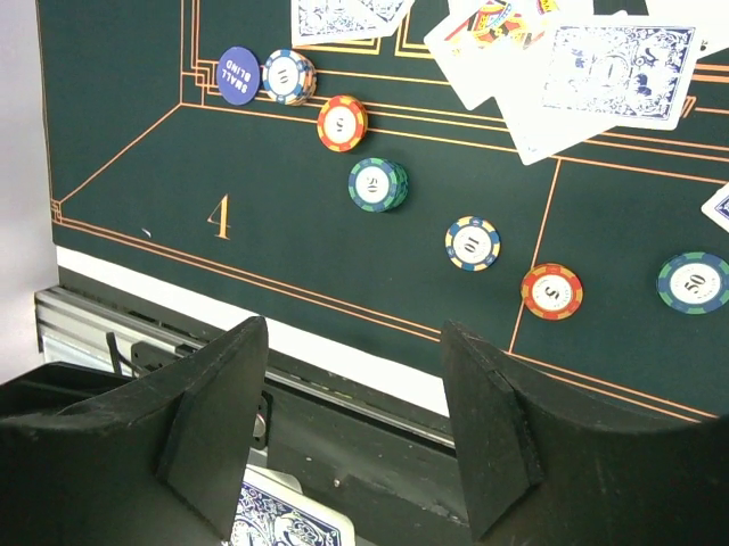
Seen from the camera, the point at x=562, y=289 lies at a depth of 31.6 cm.
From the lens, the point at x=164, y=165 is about 45.8 cm away.
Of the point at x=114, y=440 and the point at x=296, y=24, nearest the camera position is the point at x=114, y=440.
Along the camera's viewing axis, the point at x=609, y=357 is 31.9 cm out.
